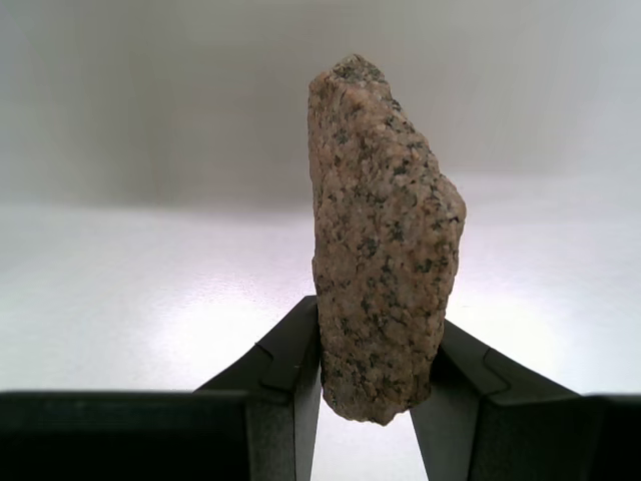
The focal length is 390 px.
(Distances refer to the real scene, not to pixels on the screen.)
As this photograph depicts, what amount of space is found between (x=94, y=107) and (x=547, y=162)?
0.156m

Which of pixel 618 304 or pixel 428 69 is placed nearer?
pixel 428 69

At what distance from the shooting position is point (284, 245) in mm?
142

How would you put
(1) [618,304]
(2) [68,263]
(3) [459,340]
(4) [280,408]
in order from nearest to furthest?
1. (4) [280,408]
2. (3) [459,340]
3. (2) [68,263]
4. (1) [618,304]

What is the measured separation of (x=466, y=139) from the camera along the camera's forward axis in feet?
0.449

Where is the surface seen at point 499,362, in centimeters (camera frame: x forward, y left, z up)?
(6.8, -3.0, -2.1)

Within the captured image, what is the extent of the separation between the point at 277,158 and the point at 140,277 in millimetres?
65

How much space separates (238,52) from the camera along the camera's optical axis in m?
0.122

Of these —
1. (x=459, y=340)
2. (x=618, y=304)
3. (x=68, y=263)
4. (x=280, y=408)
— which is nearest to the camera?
(x=280, y=408)

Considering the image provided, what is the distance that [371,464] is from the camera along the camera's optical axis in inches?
6.89

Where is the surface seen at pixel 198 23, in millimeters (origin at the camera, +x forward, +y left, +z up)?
(118, 39, 67)

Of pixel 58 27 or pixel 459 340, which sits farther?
pixel 58 27

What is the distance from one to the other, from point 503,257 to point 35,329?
0.176m

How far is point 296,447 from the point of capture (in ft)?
0.211

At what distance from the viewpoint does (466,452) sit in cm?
6.3

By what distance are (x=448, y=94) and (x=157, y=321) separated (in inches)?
5.18

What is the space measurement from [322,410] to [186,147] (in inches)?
4.62

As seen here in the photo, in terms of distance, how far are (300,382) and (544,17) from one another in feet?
0.457

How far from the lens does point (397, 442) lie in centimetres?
17.3

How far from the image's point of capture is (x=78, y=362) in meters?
0.146

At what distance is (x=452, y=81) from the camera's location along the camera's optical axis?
0.131 metres

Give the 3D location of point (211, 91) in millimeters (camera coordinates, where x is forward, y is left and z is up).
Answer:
(124, 37, 49)

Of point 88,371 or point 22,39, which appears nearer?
point 22,39
